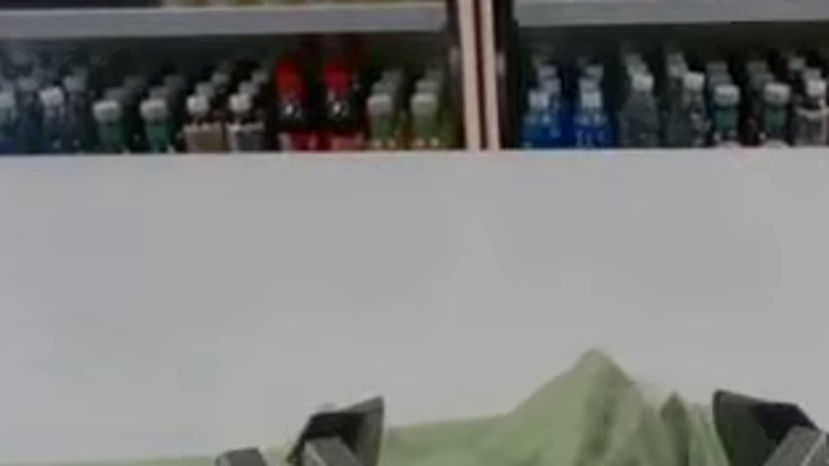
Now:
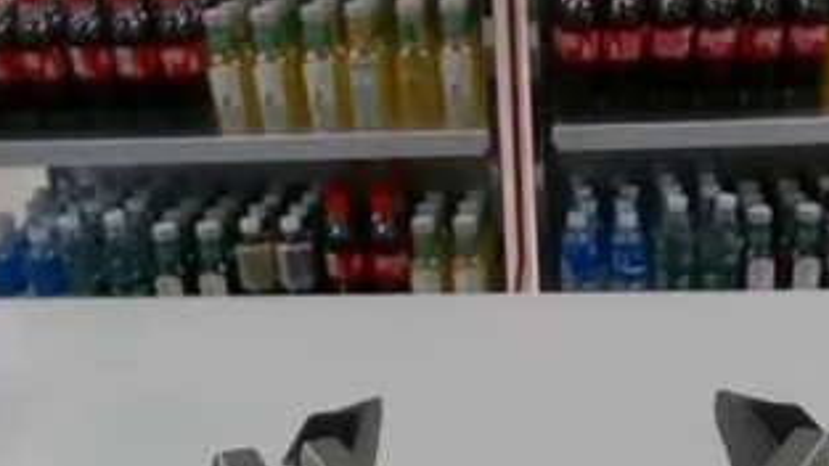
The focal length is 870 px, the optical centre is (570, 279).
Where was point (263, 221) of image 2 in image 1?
[212, 100]
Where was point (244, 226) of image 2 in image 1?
[192, 105]
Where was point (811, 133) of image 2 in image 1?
[782, 10]
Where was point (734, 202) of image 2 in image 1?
[702, 82]
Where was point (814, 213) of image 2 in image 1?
[782, 94]
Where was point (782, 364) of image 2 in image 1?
[744, 218]
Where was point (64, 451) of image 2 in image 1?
out of view
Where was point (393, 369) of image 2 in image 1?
[335, 222]
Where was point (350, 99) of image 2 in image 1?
out of view
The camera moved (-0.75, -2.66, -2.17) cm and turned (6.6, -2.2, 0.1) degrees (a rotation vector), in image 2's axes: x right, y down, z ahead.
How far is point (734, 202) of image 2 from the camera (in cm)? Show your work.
In image 1: (702, 82)
Lens distortion: small
With the camera's turn undone = (702, 82) rotated by (-6.6, 2.2, -0.1) degrees = (733, 184)
Parallax in y = 184 - 202 = -18 px
Pixels from centre = 184 - 279 = -95 px
Depth = (focal length * move down - pixels from centre * move ahead) / parallax = (870 * (-2.66) - (-95) * (-2.17)) / (-18) = (-2314.2 - 206.15) / (-18) = -2520.35 / (-18) = 140.0 cm
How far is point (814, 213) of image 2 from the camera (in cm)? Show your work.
In image 1: (782, 94)
Lens distortion: small
With the camera's turn undone = (782, 94) rotated by (-6.6, 2.2, -0.1) degrees = (813, 195)
Parallax in y = 195 - 213 = -18 px
Pixels from centre = 195 - 279 = -84 px
Depth = (focal length * move down - pixels from centre * move ahead) / parallax = (870 * (-2.66) - (-84) * (-2.17)) / (-18) = (-2314.2 - 182.28) / (-18) = -2496.48 / (-18) = 138.7 cm
